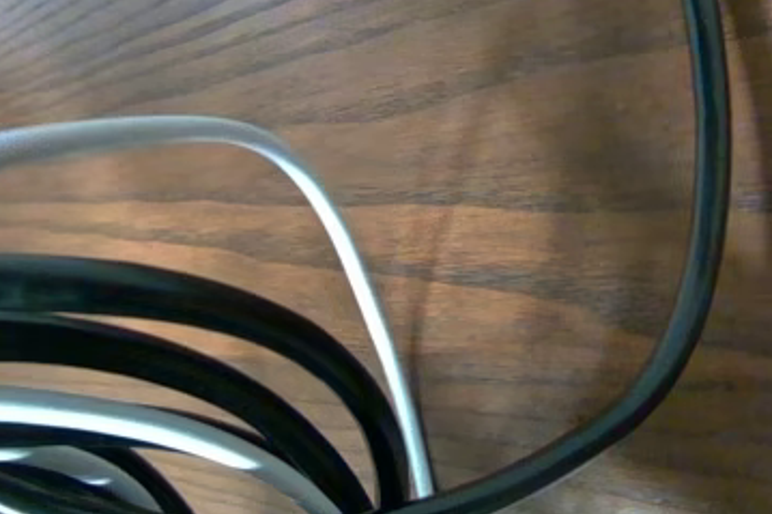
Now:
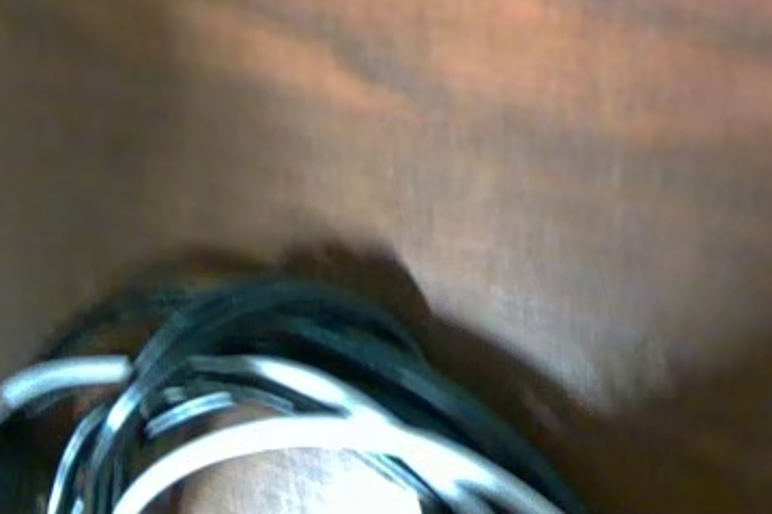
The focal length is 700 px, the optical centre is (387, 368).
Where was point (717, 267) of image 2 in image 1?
[489, 427]
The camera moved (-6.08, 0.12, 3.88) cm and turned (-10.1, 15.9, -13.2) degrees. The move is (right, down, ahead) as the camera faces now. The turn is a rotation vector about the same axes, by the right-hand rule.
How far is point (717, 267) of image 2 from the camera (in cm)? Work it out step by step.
In image 1: (489, 427)
Lens distortion: small
Without the rotation = (489, 427) rotated by (10.1, -15.9, 13.2) degrees = (293, 303)
Shift in x = 293 - 717 = -424 px
Pixels from centre = 293 - 387 = -94 px
Depth = (focal length × move right - pixels from centre × move ahead) / shift = (700 × (-6.08) - (-94) × 3.88) / (-424) = (-4256 - (-364.72)) / (-424) = -3891.28 / (-424) = 9.2 cm
